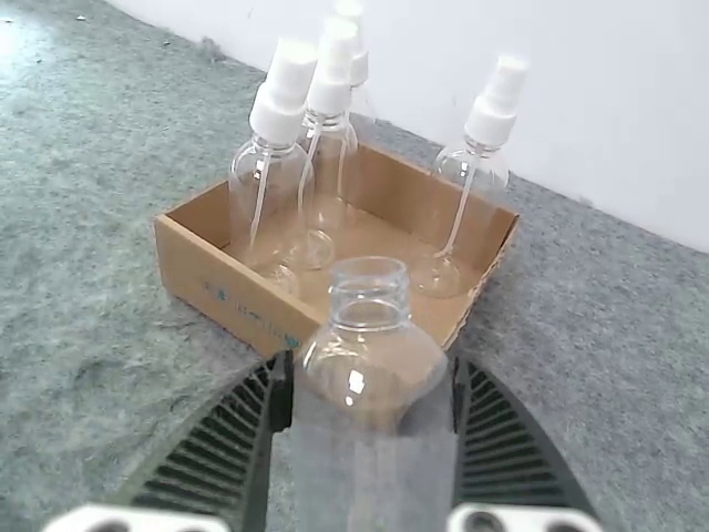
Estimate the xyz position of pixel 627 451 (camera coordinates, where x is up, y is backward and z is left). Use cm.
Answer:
(-9.7, -26.4, -13.8)

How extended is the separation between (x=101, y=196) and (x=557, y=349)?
0.310m

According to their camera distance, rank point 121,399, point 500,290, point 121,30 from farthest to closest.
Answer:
point 121,30, point 500,290, point 121,399

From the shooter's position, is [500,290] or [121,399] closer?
[121,399]

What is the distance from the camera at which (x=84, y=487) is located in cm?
20.6

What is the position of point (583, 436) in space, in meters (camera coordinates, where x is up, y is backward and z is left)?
(-0.090, -0.266, -0.116)

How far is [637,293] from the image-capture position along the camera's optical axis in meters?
0.351

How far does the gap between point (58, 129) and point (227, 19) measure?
235 millimetres

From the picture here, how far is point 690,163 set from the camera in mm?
397

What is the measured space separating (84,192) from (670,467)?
1.267 feet

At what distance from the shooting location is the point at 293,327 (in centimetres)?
23.6

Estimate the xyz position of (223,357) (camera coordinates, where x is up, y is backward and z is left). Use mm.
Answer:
(-46, -256, 72)

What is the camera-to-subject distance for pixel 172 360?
0.823 ft

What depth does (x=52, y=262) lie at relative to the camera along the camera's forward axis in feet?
0.941

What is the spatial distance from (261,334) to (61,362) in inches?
3.78

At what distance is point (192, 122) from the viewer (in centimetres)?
42.2

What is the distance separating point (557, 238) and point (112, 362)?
312mm

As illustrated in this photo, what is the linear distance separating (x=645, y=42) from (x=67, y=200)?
421 millimetres

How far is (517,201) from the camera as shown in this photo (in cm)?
41.7

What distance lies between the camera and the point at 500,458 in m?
0.096

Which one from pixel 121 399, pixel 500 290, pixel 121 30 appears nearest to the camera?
pixel 121 399

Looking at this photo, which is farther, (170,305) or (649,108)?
(649,108)

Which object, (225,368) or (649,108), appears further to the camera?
(649,108)
